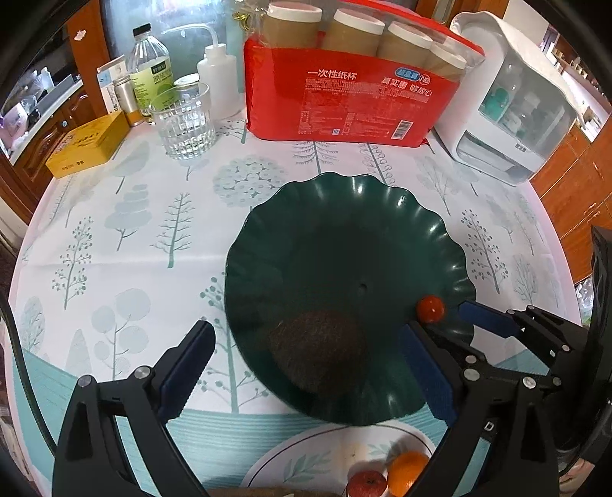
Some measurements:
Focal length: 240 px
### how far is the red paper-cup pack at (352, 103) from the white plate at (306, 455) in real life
~37 cm.

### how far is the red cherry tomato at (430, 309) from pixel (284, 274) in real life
~14 cm.

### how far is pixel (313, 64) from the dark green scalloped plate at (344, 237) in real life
~19 cm.

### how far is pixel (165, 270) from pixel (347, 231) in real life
~19 cm.

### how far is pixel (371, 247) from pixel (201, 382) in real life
~20 cm.

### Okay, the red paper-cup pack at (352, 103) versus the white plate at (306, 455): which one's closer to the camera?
The white plate.

